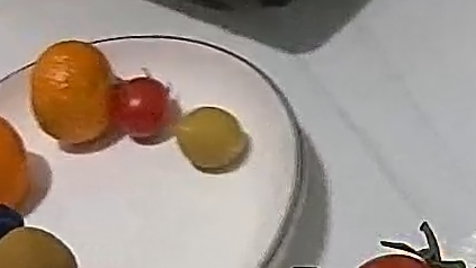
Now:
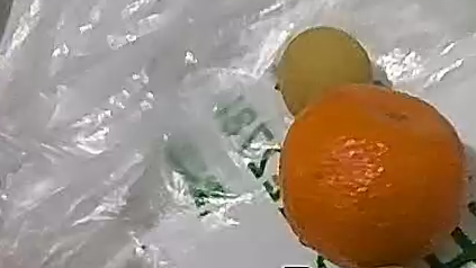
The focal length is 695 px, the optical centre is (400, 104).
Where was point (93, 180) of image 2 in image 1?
out of view
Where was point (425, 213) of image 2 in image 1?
out of view
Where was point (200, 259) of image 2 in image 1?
out of view
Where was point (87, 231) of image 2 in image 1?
out of view
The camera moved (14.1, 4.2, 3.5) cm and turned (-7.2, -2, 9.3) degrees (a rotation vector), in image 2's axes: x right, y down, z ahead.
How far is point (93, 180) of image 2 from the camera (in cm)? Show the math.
Match in image 1: out of view, so can't triangulate
Estimated depth: about 17.0 cm
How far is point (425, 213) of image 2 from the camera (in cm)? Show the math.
Match in image 1: out of view, so can't triangulate
Estimated depth: about 13.1 cm
